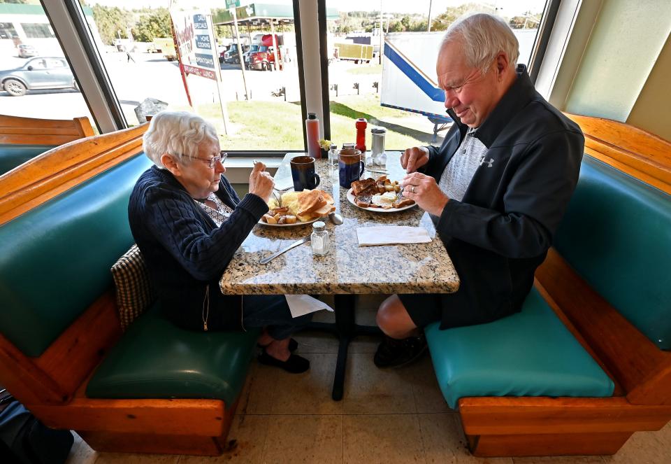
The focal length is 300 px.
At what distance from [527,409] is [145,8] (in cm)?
292

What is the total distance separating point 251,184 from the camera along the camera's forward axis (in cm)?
108

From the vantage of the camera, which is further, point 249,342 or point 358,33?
point 358,33

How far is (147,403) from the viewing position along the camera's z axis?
1046 mm

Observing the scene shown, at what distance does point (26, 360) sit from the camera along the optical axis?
92cm

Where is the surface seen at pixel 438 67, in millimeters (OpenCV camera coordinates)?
(351, -559, 1030)

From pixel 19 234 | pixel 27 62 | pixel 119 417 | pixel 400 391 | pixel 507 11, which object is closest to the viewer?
pixel 19 234

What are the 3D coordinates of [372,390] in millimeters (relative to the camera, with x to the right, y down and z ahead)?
(179, 773, 1476)

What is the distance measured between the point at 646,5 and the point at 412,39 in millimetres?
1085

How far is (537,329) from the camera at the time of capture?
1099 millimetres

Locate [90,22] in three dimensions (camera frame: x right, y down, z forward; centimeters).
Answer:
(-162, -139, 200)

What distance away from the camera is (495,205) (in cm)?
100

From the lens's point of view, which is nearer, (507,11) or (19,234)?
(19,234)

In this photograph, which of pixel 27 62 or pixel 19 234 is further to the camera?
pixel 27 62

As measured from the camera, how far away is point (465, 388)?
38.4 inches

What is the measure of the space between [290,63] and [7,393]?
2191 millimetres

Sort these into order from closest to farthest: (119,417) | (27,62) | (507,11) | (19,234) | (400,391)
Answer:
(19,234) → (119,417) → (400,391) → (507,11) → (27,62)

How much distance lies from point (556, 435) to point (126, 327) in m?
1.69

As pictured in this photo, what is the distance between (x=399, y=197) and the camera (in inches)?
49.8

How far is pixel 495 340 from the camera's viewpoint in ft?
3.48

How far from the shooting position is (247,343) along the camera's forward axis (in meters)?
1.18

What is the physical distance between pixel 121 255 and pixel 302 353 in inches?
39.5

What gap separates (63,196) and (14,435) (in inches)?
33.5
